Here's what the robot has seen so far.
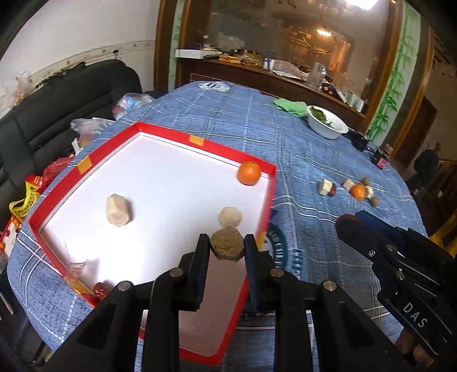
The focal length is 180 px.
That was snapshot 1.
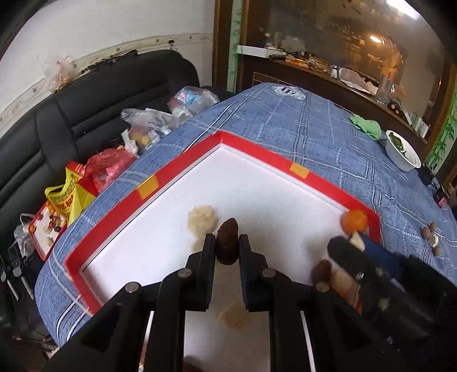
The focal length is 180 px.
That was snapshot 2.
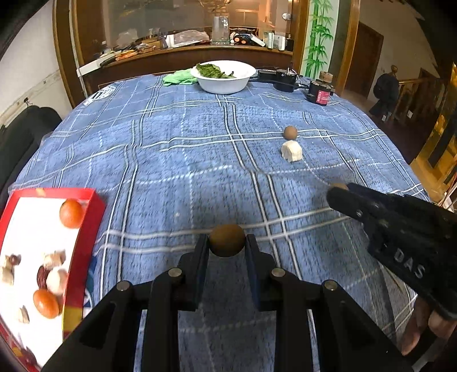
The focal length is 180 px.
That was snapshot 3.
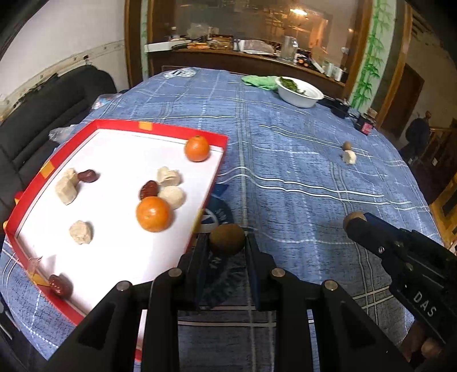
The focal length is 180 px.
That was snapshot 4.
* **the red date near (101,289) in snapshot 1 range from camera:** 108 mm.
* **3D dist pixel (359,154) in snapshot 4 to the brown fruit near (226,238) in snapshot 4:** 370 mm.
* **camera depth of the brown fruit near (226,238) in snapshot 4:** 113 mm.
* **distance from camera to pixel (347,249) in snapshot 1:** 198 mm.
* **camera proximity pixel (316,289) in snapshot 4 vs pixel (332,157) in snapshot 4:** Pixel (316,289) in snapshot 4.
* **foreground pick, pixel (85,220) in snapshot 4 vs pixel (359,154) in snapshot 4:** Pixel (85,220) in snapshot 4.
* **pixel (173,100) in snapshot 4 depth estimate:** 350 mm.
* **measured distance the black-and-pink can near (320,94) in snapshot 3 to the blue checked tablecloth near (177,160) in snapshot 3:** 367 mm.
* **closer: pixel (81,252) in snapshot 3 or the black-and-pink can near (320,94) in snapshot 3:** Pixel (81,252) in snapshot 3.
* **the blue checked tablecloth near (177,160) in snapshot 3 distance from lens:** 193 mm.
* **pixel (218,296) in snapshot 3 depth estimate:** 117 mm.
